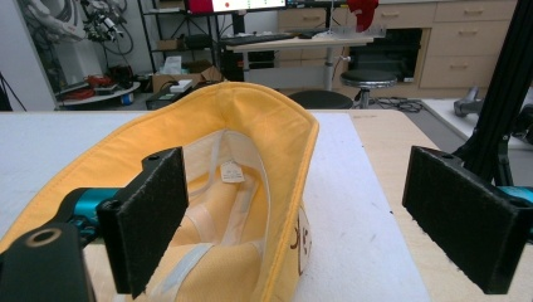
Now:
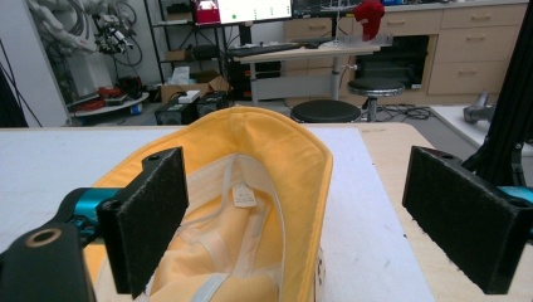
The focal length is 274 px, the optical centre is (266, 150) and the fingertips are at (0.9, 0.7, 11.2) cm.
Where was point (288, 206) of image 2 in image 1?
[274, 174]
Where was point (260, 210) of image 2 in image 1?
[248, 187]
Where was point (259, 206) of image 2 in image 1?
[247, 183]
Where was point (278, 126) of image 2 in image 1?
[266, 100]
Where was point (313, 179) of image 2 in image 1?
[299, 146]
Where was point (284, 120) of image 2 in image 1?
[272, 93]
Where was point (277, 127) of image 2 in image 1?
[265, 101]
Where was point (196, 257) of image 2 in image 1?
[182, 229]
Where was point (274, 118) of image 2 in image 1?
[263, 92]
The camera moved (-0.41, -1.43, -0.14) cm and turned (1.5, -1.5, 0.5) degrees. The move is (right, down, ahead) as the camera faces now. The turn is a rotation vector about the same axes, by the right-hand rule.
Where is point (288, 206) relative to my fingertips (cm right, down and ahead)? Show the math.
Same point in image 1: (274, 174)
Lens distortion: small
With the camera's turn undone = (274, 174) rotated by (-1.5, 1.5, -0.5) degrees = (281, 181)
Shift in y = 181 - 206 = -25 px
Pixels from centre = 181 - 150 = 31 px
Depth = (focal length · move down - pixels from centre · move ahead) / shift = (274 · (-1.43) - 31 · (-0.14)) / (-25) = (-391.82 - (-4.34)) / (-25) = -387.48 / (-25) = 15.5 cm
Right of the camera = (x - centre x) · depth / focal length = (288 - 266) · 15.5 / 274 = 1.2 cm
Down from the camera = (y - centre y) · depth / focal length = (206 - 150) · 15.5 / 274 = 3.2 cm
From the fingertips = (right, down, depth) - fingertips = (1.2, 3.2, 15.5) - (0.9, 0.7, 11.2) = (0.3, 2.5, 4.3) cm
If I closed now, would that point be between the fingertips? no
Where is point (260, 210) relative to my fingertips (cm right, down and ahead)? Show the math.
Same point in image 1: (248, 187)
Lens distortion: small
With the camera's turn undone = (248, 187) rotated by (-1.5, 1.5, -0.5) degrees = (255, 194)
Shift in y = 194 - 210 = -16 px
Pixels from centre = 194 - 150 = 44 px
Depth = (focal length · move down - pixels from centre · move ahead) / shift = (274 · (-1.43) - 44 · (-0.14)) / (-16) = (-391.82 - (-6.16)) / (-16) = -385.66 / (-16) = 24.1 cm
Right of the camera = (x - centre x) · depth / focal length = (260 - 266) · 24.1 / 274 = -0.5 cm
Down from the camera = (y - centre y) · depth / focal length = (210 - 150) · 24.1 / 274 = 5.3 cm
From the fingertips = (right, down, depth) - fingertips = (-0.5, 5.3, 24.1) - (0.9, 0.7, 11.2) = (-1.4, 4.6, 12.9) cm
If I closed now, would that point be between the fingertips? no
